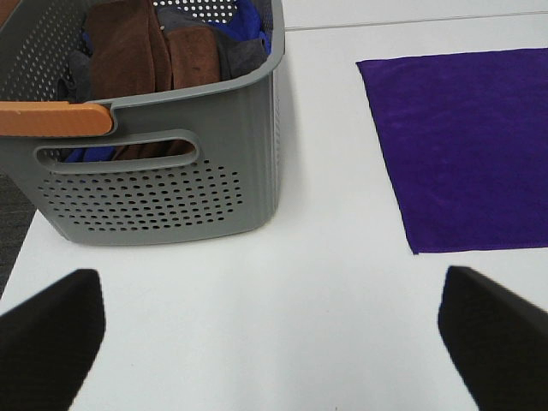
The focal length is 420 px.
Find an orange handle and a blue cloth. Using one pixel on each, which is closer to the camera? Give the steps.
Orange handle: pixel (51, 118), depth: about 28.3 cm
Blue cloth: pixel (249, 17), depth: about 54.3 cm
Comparison: 28.3 < 54.3
Answer: orange handle
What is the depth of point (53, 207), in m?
0.381
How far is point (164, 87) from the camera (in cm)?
43.8
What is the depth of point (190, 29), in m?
0.486
